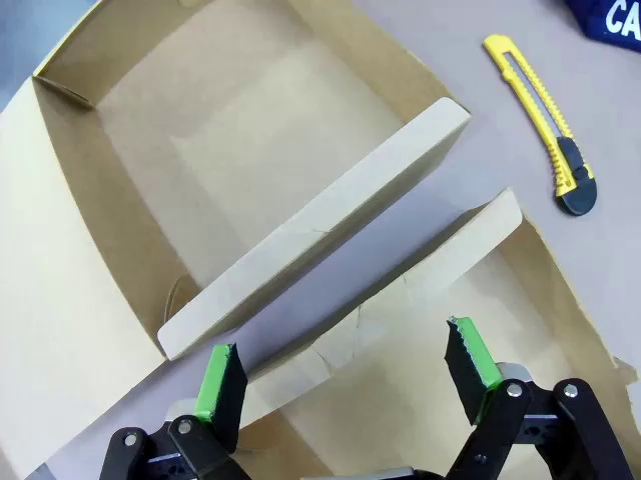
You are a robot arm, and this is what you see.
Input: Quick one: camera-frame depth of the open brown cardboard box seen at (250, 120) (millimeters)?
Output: Approximately 255 mm
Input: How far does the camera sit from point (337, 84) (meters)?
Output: Approximately 0.248 m
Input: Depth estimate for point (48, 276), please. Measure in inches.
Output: Approximately 6.6 in
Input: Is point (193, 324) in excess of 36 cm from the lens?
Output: No
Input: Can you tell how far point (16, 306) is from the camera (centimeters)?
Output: Approximately 16.6 cm
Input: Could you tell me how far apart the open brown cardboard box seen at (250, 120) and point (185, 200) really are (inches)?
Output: Approximately 3.0 in
